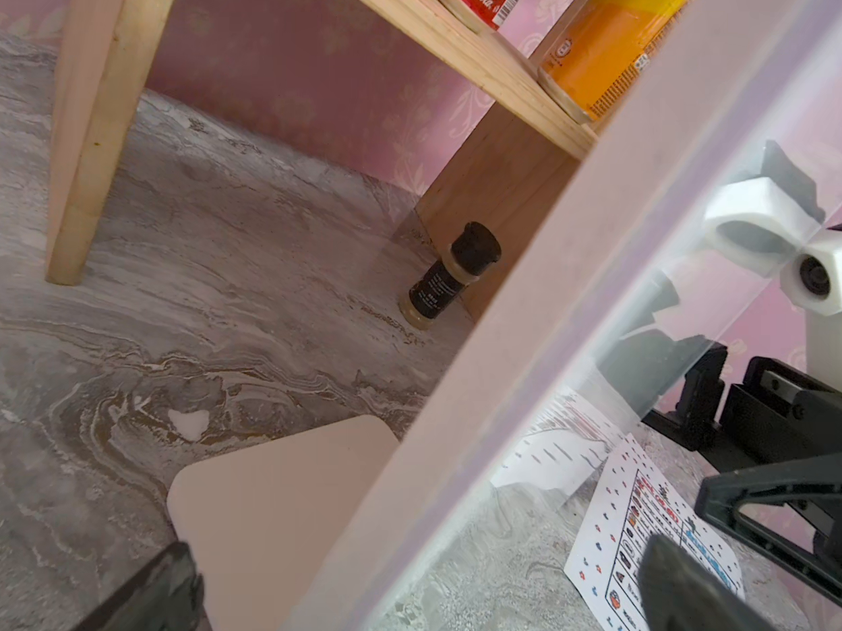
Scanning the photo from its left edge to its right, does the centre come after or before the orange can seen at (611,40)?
Before

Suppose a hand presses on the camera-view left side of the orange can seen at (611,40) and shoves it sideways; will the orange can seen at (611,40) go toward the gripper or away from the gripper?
Away from the gripper

